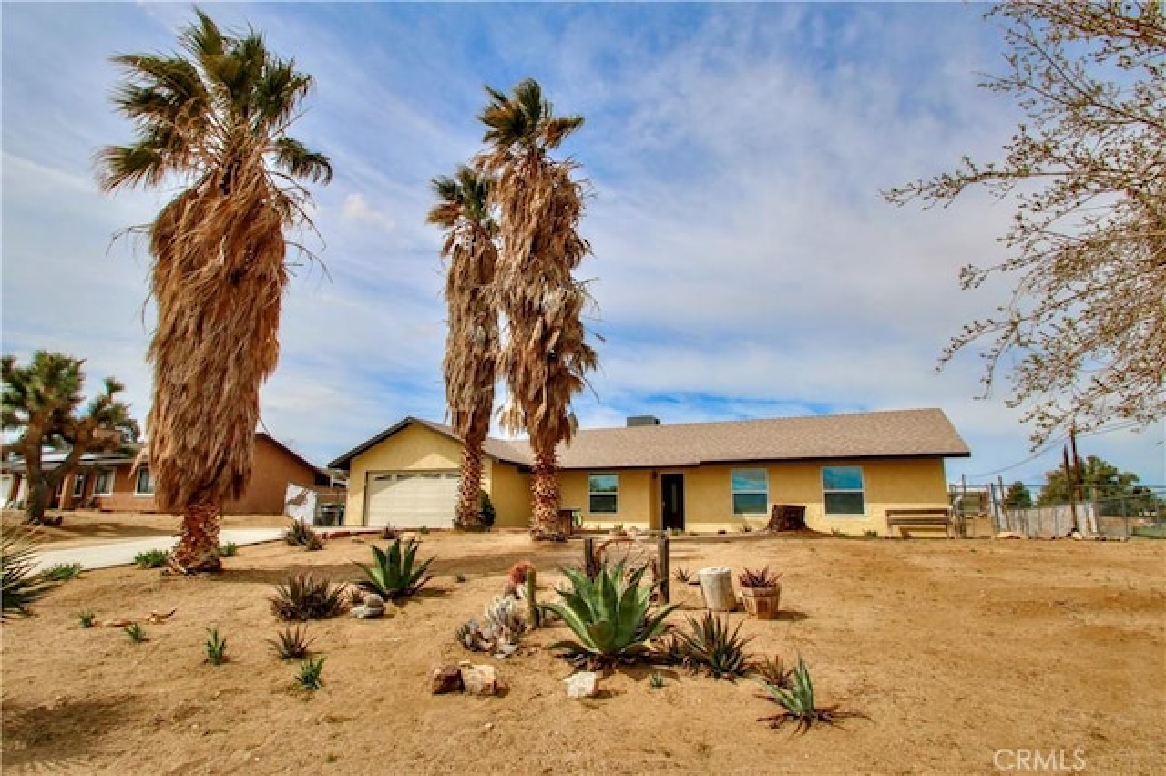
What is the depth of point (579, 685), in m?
5.555
